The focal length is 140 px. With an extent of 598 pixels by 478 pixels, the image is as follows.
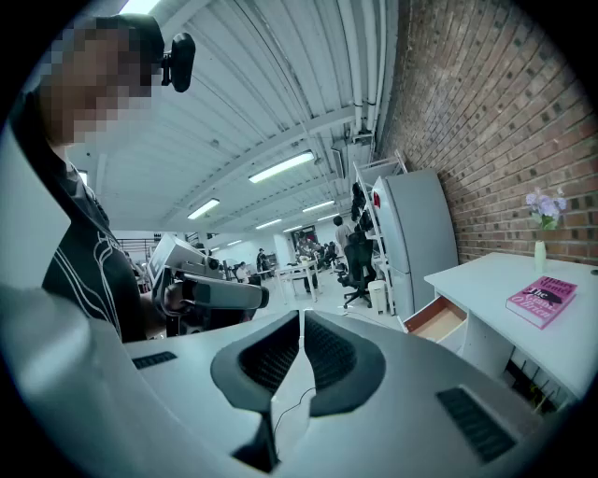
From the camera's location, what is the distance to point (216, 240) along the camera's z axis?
4375 millimetres

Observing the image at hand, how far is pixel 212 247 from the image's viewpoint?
442.4 cm

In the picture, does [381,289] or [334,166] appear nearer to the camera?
[381,289]

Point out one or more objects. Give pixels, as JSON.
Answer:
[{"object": "drawer", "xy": [437, 321]}]

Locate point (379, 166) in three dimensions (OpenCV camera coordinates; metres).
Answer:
(1.038, -0.975, 1.590)

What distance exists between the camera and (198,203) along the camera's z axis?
3122mm

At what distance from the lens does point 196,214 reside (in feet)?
10.02

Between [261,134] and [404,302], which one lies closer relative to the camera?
[404,302]

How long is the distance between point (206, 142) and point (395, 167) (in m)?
2.86

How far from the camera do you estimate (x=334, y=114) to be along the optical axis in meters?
1.67

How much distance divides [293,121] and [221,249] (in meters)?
4.29

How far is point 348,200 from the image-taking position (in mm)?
4045

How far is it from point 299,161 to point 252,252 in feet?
10.54

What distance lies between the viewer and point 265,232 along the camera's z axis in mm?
4364

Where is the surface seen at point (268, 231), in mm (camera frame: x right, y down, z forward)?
(-1018, -267, 4359)

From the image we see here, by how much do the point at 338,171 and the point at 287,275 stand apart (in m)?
2.73

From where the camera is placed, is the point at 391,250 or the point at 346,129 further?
the point at 346,129

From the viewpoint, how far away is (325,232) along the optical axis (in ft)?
13.98
